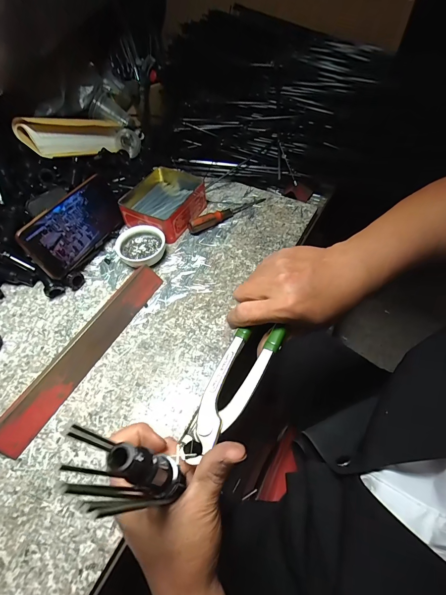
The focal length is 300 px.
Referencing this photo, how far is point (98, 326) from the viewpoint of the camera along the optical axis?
1.217 ft

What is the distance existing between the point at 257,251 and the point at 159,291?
0.163 meters

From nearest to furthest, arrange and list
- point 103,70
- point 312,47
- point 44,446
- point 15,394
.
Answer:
1. point 44,446
2. point 15,394
3. point 312,47
4. point 103,70

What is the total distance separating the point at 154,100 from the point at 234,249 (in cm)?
43.3

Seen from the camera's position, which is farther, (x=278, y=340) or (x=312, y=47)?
(x=312, y=47)

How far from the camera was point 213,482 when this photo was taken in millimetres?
188

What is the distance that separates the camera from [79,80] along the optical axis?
2.024ft

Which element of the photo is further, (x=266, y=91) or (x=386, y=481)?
(x=266, y=91)

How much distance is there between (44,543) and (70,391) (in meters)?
0.135

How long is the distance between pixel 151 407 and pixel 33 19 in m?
0.637

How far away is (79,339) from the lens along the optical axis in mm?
355

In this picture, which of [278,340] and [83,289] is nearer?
[278,340]

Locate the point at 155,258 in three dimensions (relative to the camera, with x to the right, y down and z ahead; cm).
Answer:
(-10.0, -5.8, 44.3)

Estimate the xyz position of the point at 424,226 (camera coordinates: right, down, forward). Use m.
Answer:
(0.196, -0.069, 0.289)

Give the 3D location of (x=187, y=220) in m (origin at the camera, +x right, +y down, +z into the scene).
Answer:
(-0.060, -0.128, 0.495)

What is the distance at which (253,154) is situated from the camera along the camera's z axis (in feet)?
1.865

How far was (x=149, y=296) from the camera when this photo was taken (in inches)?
16.53

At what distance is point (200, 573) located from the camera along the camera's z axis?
185mm

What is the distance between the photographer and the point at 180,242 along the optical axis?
0.485 m

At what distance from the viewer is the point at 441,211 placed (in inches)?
11.44

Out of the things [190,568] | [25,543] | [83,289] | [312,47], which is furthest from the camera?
[312,47]

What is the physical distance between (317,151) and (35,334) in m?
0.547

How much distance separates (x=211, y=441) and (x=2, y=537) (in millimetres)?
230
